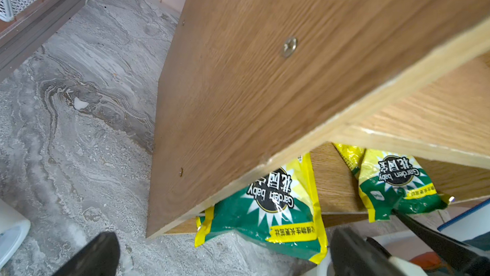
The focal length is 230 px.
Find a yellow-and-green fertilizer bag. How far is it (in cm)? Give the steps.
Position in the image: (396, 185)
Edges: (358, 189), (417, 162)
Size in the image = sqrt((417 - 358)^2 + (189 - 162)^2) = 65 px
Real size ≈ 7.5 cm
Distance = focal length * real size / size in the image = 230 * 7.5 / 65 = 26.5 cm
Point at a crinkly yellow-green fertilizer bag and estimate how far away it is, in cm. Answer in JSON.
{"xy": [272, 211], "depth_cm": 18.2}
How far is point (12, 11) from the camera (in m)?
0.234
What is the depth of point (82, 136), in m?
0.335
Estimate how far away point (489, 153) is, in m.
0.132
